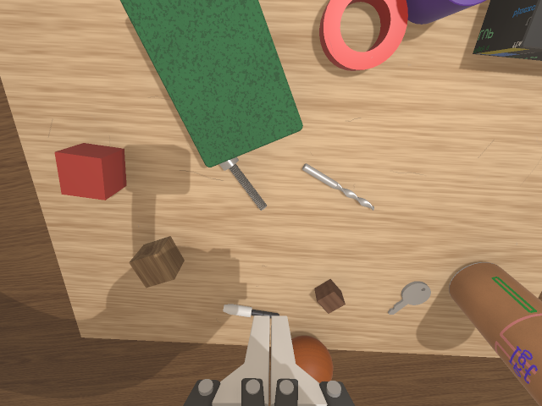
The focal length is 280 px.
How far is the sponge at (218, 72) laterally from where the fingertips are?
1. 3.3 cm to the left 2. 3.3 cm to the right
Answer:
1
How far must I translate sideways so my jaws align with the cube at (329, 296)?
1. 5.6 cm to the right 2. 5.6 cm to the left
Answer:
1
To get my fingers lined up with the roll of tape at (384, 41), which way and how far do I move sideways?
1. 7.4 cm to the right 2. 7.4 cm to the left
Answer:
1
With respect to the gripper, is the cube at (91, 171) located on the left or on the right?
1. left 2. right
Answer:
1
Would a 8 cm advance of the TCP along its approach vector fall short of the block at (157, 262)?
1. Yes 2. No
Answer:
1
